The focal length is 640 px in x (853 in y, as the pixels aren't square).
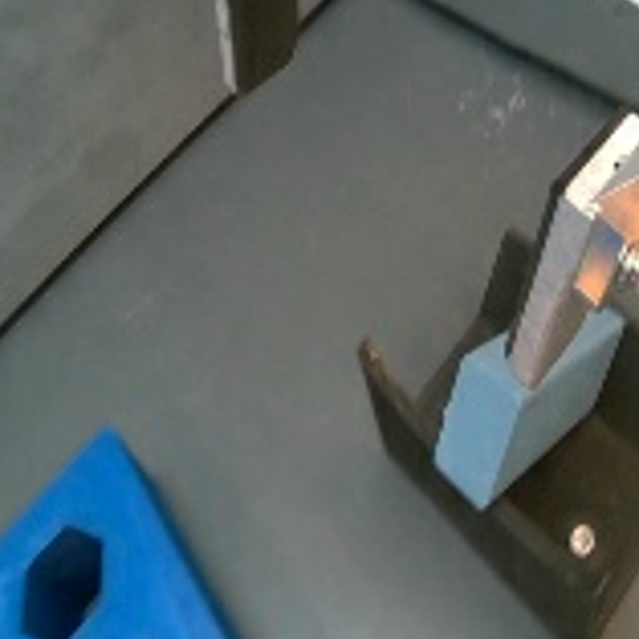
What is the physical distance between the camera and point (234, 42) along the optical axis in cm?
15.5

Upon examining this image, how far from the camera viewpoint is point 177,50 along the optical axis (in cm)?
47.6

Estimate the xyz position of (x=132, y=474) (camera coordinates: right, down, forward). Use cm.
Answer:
(-8.9, 5.5, 30.7)

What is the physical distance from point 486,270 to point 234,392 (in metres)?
0.157

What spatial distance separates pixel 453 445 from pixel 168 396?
20.1cm

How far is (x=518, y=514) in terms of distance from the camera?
243mm

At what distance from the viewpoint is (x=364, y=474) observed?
0.333 meters

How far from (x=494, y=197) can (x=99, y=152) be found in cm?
27.7

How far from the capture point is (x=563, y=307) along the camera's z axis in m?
0.111

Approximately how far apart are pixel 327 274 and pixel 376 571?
0.146 meters

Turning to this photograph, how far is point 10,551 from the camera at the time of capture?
1.006 feet

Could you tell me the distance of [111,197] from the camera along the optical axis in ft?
1.525

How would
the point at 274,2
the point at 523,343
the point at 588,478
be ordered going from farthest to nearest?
the point at 588,478, the point at 274,2, the point at 523,343

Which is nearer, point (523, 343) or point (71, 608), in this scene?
point (523, 343)

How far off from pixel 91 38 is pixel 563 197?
1.410 feet

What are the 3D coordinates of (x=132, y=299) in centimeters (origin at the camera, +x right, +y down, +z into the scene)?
(-12.5, -1.0, 43.1)

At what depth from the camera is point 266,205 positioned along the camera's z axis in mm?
439

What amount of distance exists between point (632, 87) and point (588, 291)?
33.0 cm

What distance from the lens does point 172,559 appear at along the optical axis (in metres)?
0.283

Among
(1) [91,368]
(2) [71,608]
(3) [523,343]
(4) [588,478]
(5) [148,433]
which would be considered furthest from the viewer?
(1) [91,368]

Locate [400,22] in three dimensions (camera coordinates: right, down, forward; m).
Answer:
(0.063, -0.173, 0.490)

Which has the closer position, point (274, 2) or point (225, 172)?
point (274, 2)
